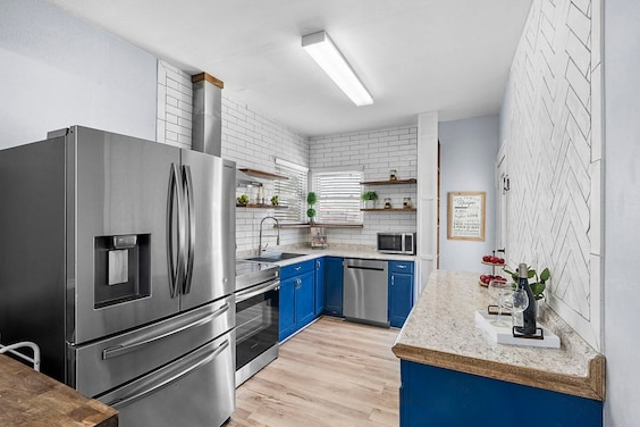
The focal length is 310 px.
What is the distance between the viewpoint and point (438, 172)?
14.0ft

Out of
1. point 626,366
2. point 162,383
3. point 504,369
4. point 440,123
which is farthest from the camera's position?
point 440,123

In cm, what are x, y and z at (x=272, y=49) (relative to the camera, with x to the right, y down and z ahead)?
(-38, -134, 252)

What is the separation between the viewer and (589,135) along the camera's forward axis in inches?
40.8

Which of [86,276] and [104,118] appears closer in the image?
[86,276]

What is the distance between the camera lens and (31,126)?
6.37 feet

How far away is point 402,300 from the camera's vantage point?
383 cm

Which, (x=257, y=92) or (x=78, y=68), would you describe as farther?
(x=257, y=92)

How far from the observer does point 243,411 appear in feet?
7.35

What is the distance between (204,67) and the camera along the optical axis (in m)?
2.87

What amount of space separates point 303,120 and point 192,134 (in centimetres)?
177

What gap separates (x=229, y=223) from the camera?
84.2 inches

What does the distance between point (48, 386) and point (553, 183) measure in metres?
2.14

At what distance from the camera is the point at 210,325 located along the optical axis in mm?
1961

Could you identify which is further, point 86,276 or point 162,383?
point 162,383

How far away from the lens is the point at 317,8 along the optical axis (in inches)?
78.5

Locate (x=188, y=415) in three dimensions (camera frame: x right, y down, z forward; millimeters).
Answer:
(-763, 1176, 1804)

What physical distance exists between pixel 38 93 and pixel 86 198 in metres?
1.18

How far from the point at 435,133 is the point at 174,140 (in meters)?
3.04

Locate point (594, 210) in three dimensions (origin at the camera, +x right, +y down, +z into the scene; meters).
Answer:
(0.91, -0.01, 0.99)

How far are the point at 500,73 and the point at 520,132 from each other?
972mm

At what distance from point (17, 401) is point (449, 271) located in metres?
2.77

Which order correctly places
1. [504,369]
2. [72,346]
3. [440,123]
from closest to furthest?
[504,369]
[72,346]
[440,123]
